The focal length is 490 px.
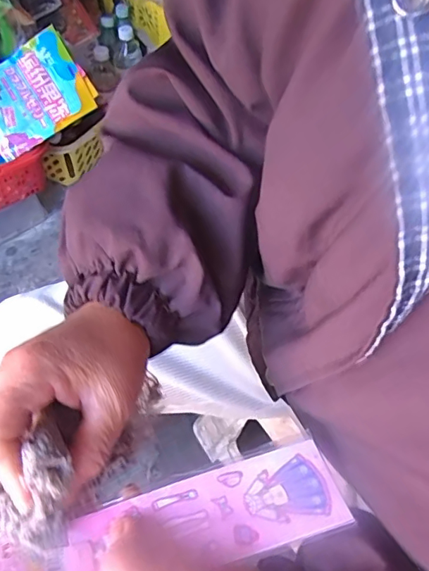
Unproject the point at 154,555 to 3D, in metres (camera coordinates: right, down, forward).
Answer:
(-0.029, 0.129, 0.230)

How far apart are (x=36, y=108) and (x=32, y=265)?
285mm

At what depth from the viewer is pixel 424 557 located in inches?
8.45

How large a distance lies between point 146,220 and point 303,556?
0.619ft

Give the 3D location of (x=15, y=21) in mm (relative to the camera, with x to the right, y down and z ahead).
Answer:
(-357, -471, 862)

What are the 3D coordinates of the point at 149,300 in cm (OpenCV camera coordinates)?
(-3.8, 0.9, 28.3)

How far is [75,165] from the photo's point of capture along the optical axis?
1.017 metres

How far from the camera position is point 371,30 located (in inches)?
5.45

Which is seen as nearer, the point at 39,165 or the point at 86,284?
the point at 86,284

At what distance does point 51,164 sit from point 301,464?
88.6 centimetres

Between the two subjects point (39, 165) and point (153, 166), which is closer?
point (153, 166)

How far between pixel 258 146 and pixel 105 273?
0.406ft

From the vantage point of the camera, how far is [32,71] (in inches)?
32.57

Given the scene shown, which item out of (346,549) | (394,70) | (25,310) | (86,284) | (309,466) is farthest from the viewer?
(25,310)

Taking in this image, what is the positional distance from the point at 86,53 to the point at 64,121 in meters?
0.268

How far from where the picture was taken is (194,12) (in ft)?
0.998

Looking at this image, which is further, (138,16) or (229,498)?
(138,16)

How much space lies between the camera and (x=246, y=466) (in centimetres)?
25.8

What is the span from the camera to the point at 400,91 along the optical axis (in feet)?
0.452

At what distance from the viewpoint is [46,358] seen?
0.242 m

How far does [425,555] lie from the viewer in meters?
0.214

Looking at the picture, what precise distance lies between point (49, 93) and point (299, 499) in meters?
0.791

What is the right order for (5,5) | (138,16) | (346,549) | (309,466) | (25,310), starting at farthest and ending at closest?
1. (138,16)
2. (5,5)
3. (25,310)
4. (309,466)
5. (346,549)
